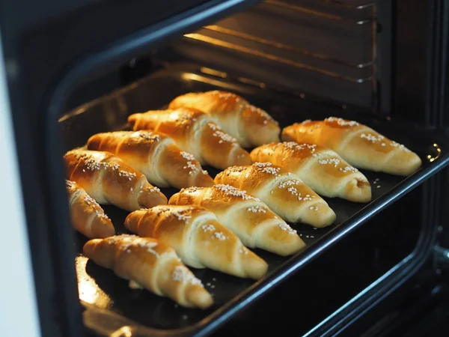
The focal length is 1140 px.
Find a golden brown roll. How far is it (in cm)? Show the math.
Location: (355, 145)
Edge pixels: (285, 127), (420, 165)
Size in pixels = √((420 − 285)² + (165 − 127)²) = 140 px
True size ≈ 12.2 cm
Distance = focal length × true size ÷ size in pixels = 1140 × 12.2 ÷ 140 = 99.3 cm
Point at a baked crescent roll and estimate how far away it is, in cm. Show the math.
Location: (197, 240)
Edge pixels: (134, 211), (266, 269)
Size in pixels = √((266 − 134)² + (269 − 211)²) = 144 px
True size ≈ 10.9 cm
Distance = focal length × true size ÷ size in pixels = 1140 × 10.9 ÷ 144 = 86.3 cm
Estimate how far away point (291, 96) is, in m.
1.100
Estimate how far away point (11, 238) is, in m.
0.735
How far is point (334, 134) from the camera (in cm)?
100.5
